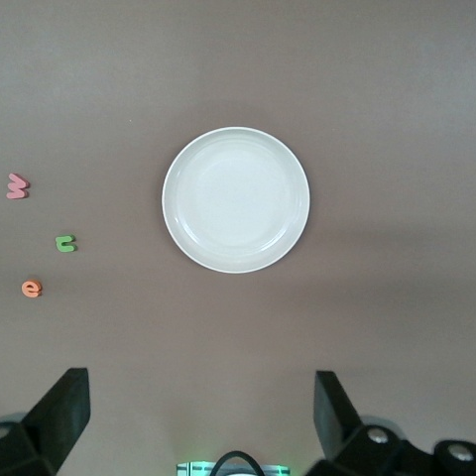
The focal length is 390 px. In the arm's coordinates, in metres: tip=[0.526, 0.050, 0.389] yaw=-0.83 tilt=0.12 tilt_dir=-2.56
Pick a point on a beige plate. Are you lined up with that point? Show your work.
Beige plate: at (236, 199)
Going straight down, the gripper lands at: (225, 217)
Error right in the image ≈ 0.017 m
Error up in the image ≈ 0.024 m
Image right, in the arm's axes = (cos(yaw), sin(yaw)) = (cos(-0.83), sin(-0.83)) = (0.675, -0.738)
Image up, in the arm's axes = (-sin(yaw), cos(yaw)) = (0.738, 0.675)
Move = error right × image right + error up × image up = 0.017 × (0.675, -0.738) + 0.024 × (0.738, 0.675) = (0.029, 0.004) m
New position = tip + move = (0.526, 0.050) + (0.029, 0.004) = (0.555, 0.054) m
Length of the move = √(0.029² + 0.004²) = 0.029 m
Lined up (within 0.02 m)? 0.029 ≥ 0.02, so no
